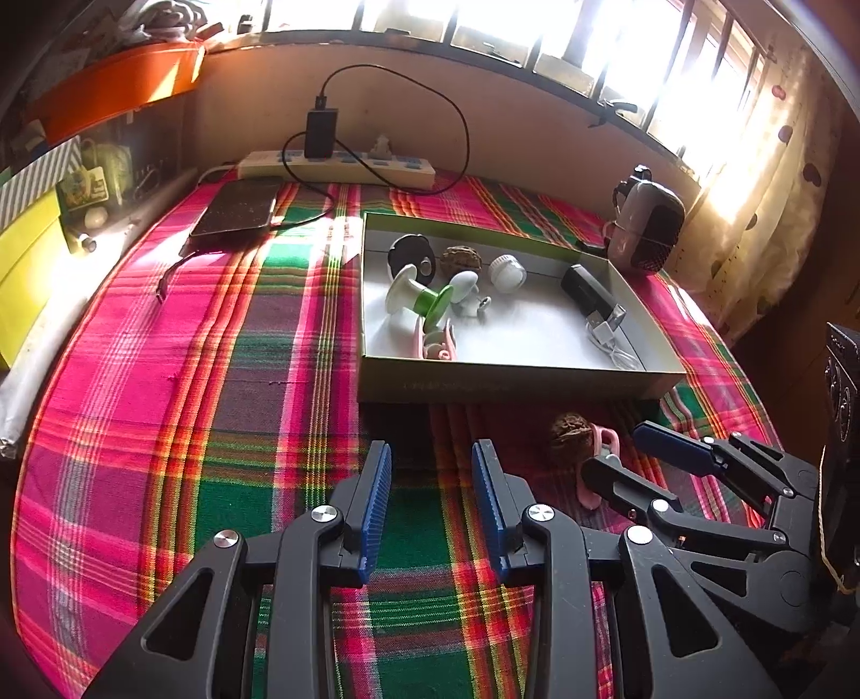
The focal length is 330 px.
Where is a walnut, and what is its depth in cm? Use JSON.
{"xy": [458, 258], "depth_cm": 23.5}
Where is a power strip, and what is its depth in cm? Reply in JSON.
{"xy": [416, 173], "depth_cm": 37.1}
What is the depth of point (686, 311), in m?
0.384
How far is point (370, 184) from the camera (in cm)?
36.8
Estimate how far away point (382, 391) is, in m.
0.159
